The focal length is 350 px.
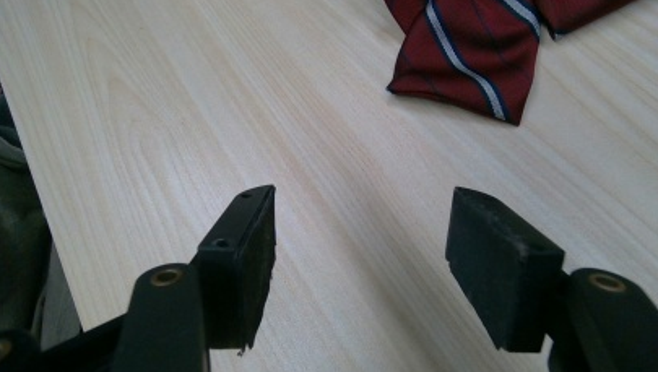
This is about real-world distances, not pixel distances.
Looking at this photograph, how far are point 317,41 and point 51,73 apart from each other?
0.182 meters

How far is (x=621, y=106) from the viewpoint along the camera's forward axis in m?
0.149

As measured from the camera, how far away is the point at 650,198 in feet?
0.449

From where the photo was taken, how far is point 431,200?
15.5 centimetres

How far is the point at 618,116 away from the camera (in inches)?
5.82

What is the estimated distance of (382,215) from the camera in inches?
6.20

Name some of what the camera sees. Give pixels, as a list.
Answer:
- striped red tie [473, 46]

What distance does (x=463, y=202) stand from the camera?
0.091 metres

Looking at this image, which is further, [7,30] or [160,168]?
[7,30]

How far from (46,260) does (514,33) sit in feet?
1.141

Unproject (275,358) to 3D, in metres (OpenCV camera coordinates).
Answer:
(-0.023, 0.073, 0.150)

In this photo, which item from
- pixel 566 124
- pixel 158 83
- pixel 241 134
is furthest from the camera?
pixel 158 83

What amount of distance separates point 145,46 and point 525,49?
214 mm

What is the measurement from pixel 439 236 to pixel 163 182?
0.142m

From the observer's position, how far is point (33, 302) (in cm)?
25.9

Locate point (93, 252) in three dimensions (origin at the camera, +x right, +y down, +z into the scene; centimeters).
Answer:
(-12.4, 3.5, 18.5)

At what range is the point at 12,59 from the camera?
244mm

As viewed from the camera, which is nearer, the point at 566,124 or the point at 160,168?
the point at 566,124
